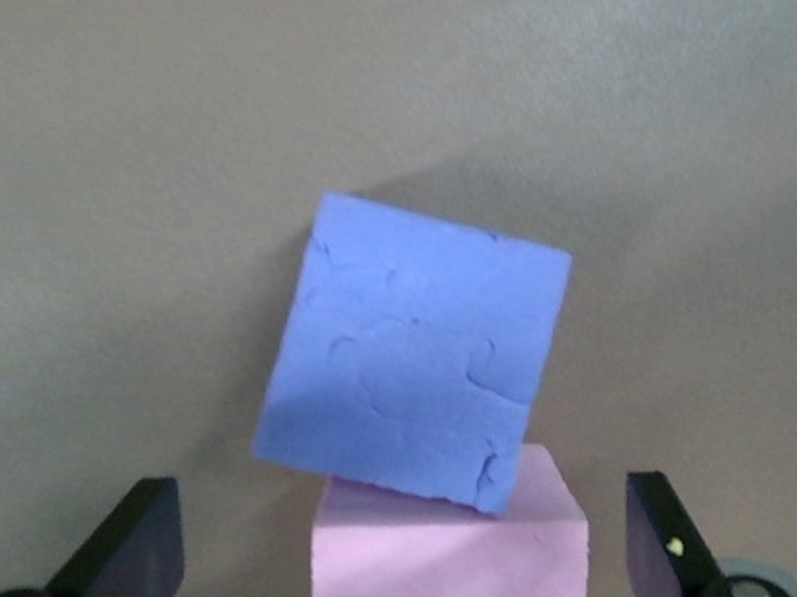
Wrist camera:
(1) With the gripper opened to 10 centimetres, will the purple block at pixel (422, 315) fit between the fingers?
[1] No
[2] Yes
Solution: 2
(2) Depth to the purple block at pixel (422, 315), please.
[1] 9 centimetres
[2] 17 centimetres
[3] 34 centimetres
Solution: 2
